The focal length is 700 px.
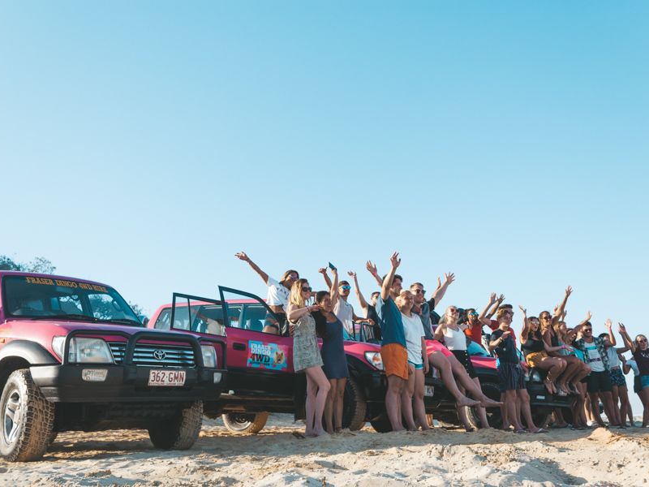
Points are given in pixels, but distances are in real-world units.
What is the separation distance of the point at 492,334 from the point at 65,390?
627cm

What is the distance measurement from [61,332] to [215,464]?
177cm

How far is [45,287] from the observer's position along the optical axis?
715 cm

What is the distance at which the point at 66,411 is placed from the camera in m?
6.19

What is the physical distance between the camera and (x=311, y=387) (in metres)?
7.89

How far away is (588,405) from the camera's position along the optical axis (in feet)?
44.6

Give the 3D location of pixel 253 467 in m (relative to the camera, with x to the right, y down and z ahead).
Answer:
(-0.54, 1.71, 5.34)

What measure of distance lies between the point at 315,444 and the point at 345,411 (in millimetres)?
1666

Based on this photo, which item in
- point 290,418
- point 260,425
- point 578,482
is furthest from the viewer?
point 290,418

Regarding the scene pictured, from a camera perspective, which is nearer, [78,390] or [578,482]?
[578,482]

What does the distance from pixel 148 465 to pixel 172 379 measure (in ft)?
3.48

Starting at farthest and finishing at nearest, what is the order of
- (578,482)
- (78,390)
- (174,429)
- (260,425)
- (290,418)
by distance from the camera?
(290,418) → (260,425) → (174,429) → (78,390) → (578,482)

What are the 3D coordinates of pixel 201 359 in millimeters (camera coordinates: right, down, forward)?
(-1186, 1117, 6765)

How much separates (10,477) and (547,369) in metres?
8.46

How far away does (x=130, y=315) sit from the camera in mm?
7419

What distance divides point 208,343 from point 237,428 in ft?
12.4

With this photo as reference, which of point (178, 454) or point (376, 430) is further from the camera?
point (376, 430)

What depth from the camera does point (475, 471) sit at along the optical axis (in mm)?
4890

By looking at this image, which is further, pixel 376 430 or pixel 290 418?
pixel 290 418

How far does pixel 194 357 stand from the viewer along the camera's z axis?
6.77m

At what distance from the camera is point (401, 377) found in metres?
8.18

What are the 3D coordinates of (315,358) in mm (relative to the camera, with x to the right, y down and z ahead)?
(-105, 1288, 7870)

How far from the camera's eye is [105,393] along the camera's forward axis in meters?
5.96
